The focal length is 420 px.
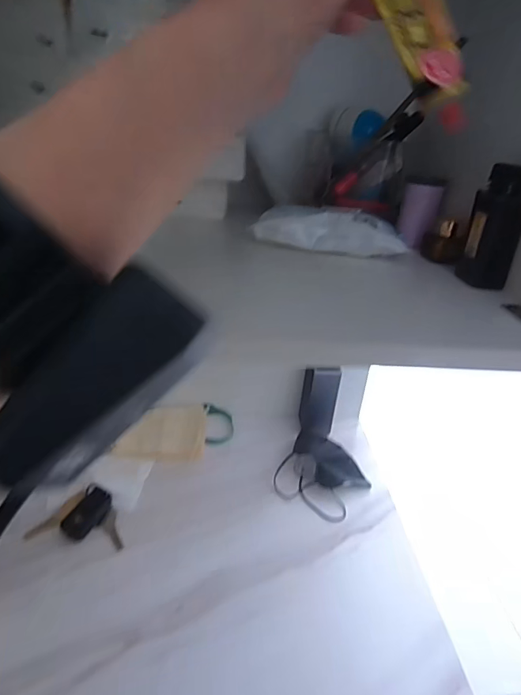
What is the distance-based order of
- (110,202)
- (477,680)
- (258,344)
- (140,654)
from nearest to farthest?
(110,202) < (140,654) < (258,344) < (477,680)

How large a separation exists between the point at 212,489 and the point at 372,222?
430 millimetres

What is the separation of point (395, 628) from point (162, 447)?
14.49 inches

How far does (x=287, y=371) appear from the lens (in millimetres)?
714

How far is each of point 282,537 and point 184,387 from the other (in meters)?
0.28

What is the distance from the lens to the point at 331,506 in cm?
60.3

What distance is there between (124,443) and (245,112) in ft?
1.85

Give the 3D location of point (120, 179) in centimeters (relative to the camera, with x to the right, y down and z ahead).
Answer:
(-4.6, -5.6, 13.4)

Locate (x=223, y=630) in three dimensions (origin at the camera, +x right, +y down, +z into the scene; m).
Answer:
(-0.035, 0.285, 0.479)

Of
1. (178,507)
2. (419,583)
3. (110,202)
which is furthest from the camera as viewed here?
(178,507)

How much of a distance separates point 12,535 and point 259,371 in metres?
0.38

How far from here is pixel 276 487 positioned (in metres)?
0.62

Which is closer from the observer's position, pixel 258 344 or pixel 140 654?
pixel 140 654

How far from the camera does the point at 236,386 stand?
28.54 inches

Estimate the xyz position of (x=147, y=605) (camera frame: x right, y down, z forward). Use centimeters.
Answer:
(-11.6, 26.7, 49.2)

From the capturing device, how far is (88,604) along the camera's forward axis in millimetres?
482

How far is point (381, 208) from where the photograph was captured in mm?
479

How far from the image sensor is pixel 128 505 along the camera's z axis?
0.58 m

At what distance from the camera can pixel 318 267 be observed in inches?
24.88

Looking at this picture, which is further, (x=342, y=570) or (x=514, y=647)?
(x=514, y=647)

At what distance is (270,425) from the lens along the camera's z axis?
0.72 m

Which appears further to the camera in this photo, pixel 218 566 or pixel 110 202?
pixel 218 566

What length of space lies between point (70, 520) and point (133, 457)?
0.11 m
